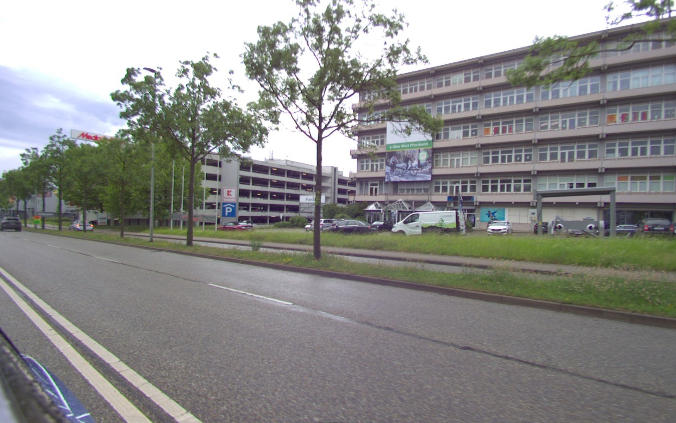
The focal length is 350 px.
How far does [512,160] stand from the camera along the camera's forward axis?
2028 inches

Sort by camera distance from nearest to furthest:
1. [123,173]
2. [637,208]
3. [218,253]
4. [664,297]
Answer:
1. [664,297]
2. [218,253]
3. [123,173]
4. [637,208]

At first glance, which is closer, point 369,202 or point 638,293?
point 638,293

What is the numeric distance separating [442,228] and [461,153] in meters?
37.1

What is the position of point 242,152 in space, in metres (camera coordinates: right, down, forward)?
(-5.74, -3.56, 22.21)

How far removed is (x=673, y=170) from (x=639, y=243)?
1528 inches

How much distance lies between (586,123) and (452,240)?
131 ft

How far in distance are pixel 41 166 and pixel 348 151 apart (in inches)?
1789

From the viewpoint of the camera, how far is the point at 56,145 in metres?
36.0

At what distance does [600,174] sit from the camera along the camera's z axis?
1789 inches

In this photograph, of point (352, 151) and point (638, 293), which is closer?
point (638, 293)

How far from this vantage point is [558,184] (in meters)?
48.2

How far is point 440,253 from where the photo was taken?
16574 millimetres

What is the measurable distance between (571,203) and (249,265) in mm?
49145

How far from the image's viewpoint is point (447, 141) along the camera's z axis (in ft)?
187

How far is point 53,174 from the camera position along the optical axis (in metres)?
42.2

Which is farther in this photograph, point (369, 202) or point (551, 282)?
point (369, 202)

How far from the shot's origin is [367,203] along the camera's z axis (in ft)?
213

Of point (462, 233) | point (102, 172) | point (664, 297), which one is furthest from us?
point (102, 172)

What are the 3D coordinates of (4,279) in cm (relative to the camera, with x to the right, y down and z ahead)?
(-813, 167, 871)

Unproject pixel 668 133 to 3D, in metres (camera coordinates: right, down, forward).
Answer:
(39.88, -8.83, 41.71)

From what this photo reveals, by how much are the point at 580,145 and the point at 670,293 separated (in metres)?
49.7

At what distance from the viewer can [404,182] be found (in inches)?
2354
